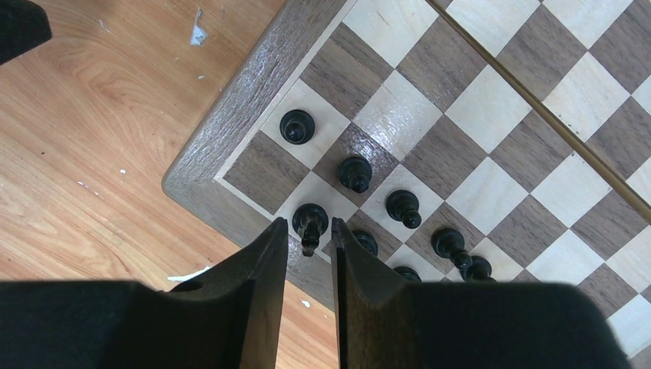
Query: quick check: the black pawn near 401,204 left or right of the tool tip
Reply in plain English.
Result: Relative to my fingers, the black pawn near 401,204 is on my right.
Query: From the jaws, how far left or right is the white scrap near 199,34? Reply in plain English.
Result: Compared with the fingertips, the white scrap near 199,34 sits off to the side by 5.6 cm left.
Query: How far does the TCP still need to travel forward to reach the level of the white scrap near 199,34? Reply in plain English.
Result: Along where the gripper points, the separation between its tips and the white scrap near 199,34 is 8.3 cm.
Query: Estimate how much forward motion is left before the fingertips draw even with the black pawn near 401,204. Reply in plain English.
Result: The along-axis distance from the fingertips to the black pawn near 401,204 works out to 1.2 cm.
